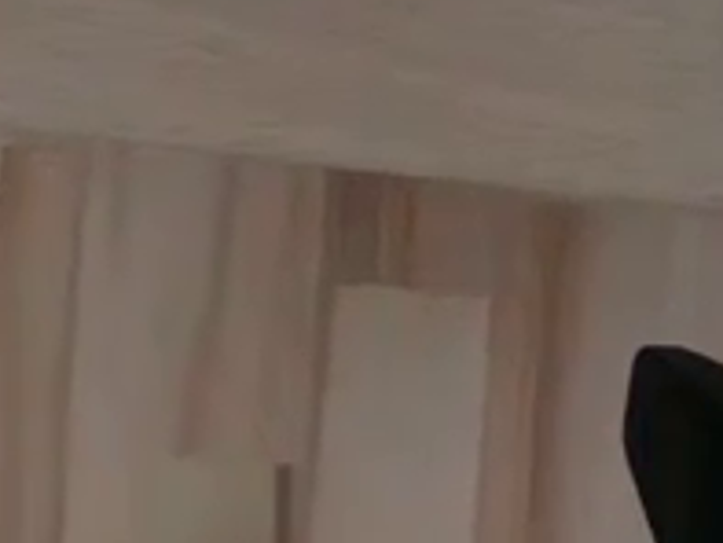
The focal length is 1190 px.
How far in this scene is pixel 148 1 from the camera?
6.91 inches

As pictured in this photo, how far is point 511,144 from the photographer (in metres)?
0.176

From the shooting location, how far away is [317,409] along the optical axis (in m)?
0.329

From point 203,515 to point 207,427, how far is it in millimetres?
25

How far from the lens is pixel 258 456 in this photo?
33.1cm

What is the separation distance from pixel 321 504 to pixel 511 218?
9.3 cm

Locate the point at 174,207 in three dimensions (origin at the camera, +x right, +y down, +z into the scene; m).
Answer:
(-0.053, -0.018, 0.327)

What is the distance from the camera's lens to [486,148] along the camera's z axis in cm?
17.6

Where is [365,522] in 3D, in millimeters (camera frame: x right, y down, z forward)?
(-1, 68, 331)

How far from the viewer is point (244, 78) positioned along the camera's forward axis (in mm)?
176

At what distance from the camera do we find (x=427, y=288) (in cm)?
32.6

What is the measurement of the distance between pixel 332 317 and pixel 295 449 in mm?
38

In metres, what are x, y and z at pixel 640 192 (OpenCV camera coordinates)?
(0.039, -0.012, 0.177)

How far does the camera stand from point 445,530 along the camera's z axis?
330 mm

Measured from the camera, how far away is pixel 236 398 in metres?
0.330
